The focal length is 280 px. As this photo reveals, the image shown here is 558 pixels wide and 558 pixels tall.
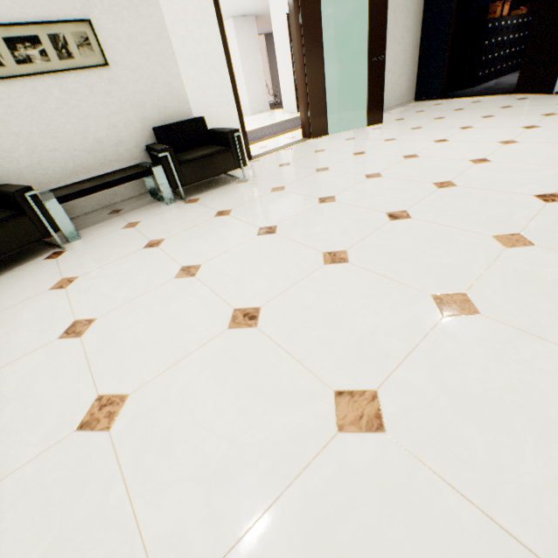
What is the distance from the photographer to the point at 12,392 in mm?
1378

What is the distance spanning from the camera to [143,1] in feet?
10.4

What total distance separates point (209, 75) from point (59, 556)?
4.73 meters

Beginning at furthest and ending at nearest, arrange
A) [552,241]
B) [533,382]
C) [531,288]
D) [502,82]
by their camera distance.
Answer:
[502,82] → [552,241] → [531,288] → [533,382]

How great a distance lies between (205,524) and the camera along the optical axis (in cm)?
83

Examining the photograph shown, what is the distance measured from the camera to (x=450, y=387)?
1039 mm

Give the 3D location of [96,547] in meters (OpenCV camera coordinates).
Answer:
(-0.54, 0.79, 0.83)

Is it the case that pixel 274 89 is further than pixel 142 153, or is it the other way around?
pixel 274 89

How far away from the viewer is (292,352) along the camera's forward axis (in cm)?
129

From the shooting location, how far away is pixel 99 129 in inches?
130

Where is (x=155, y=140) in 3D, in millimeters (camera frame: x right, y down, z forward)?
(-1645, -1839, 3720)

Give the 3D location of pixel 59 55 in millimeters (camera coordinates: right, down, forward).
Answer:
(-2263, -2306, 2892)

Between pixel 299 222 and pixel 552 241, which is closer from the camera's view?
pixel 552 241

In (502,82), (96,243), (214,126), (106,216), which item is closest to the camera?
(96,243)

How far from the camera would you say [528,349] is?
1109mm

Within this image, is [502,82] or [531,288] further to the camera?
[502,82]

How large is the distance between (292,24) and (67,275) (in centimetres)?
503

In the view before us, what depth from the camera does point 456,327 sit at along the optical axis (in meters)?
1.25

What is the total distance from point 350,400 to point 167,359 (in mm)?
888

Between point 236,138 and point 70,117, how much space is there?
183 cm

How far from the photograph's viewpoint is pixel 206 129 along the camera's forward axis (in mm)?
3792

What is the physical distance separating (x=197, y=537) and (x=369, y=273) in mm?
1403

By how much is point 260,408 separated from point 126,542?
54cm
